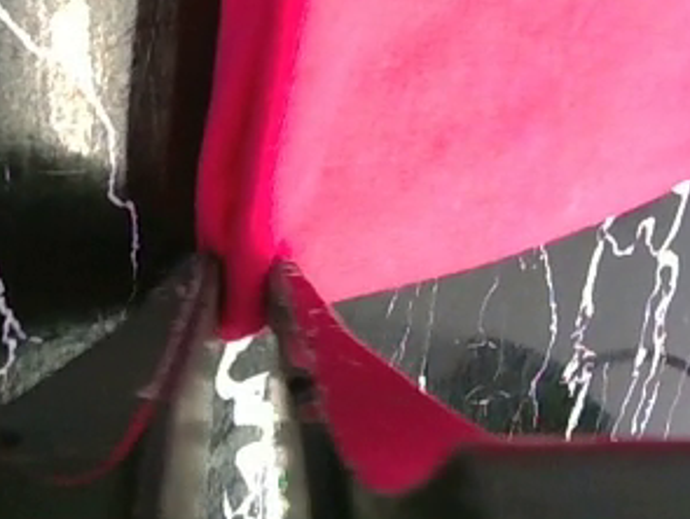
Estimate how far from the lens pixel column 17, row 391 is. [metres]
Roughly 0.134 m.
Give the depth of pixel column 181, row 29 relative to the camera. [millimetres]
That's 130 mm.
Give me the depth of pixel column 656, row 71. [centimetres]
Roughly 21.9 cm.
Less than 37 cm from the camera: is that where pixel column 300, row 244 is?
yes
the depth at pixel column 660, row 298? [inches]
The camera is 12.7 in from pixel column 660, row 298.
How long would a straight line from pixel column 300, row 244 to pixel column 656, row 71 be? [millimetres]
112 mm or so.
